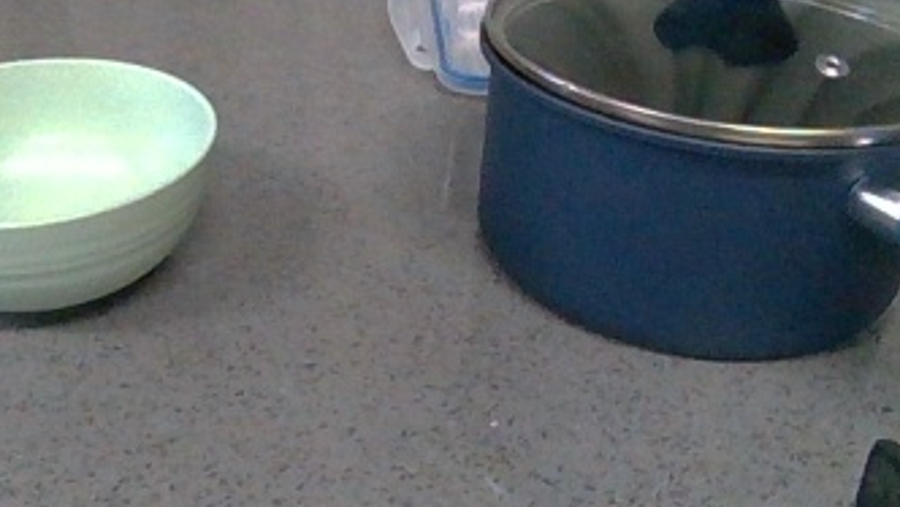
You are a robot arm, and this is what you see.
To get my fingers lined up with the green bowl @ (17, 185), which way and how far do I move sideways? Reply in plain English. -> The TCP must translate sideways to align with the green bowl @ (17, 185), by 128 mm to the left.
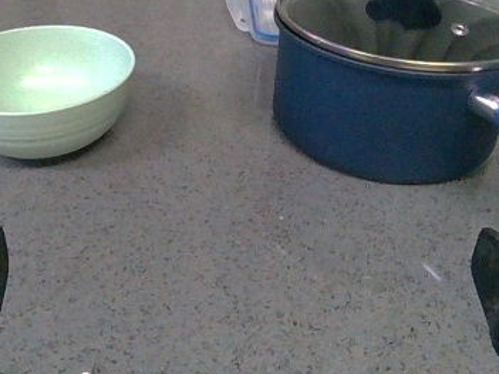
To get my fingers lined up with the green bowl @ (31, 93), which way and how far do I move sideways? Reply in plain English. -> The TCP must translate sideways to align with the green bowl @ (31, 93), by 128 mm to the left.
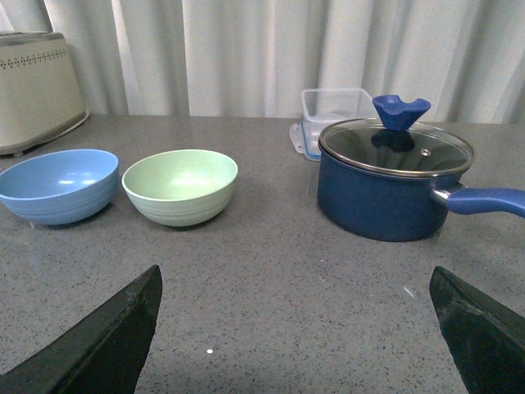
To get my fingers lined up with the green bowl @ (177, 188), which way and how far do I move sideways? Reply in plain English. -> The TCP must translate sideways to align with the green bowl @ (177, 188), by 126 mm to the left.
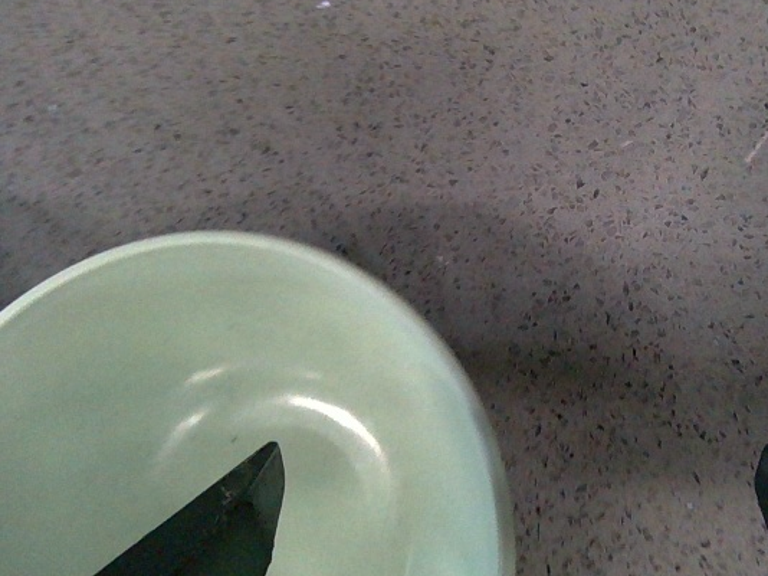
To get my fingers lined up with the green bowl @ (170, 354), which way and how far do I move sideways? Reply in plain English. -> The TCP must translate sideways to align with the green bowl @ (170, 354), by 86 mm to the left.
